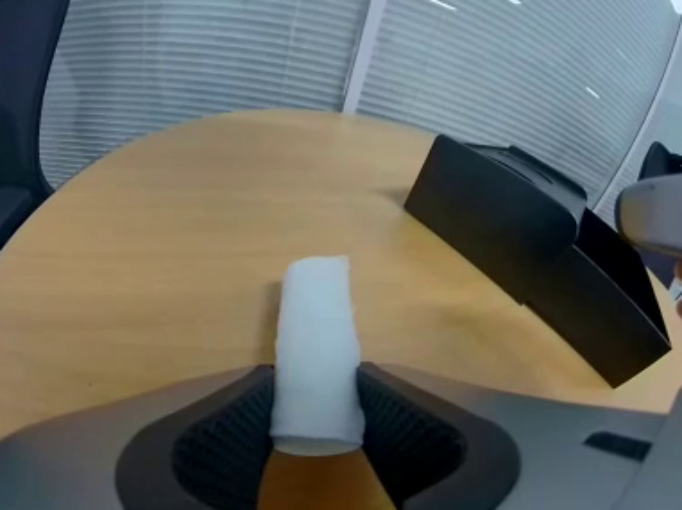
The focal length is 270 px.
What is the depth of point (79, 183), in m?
0.182
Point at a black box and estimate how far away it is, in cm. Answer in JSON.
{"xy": [532, 258], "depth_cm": 17.0}
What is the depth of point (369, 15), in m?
0.482
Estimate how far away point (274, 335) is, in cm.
12.8
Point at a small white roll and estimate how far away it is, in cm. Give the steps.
Pixel: (319, 339)
Edges: (274, 356), (358, 356)
Size in pixels = 358 - 274 = 84 px
Physical size ≈ 3.2 cm
Depth = focal length · physical size / size in pixels = 270 · 3.2 / 84 = 10.3 cm
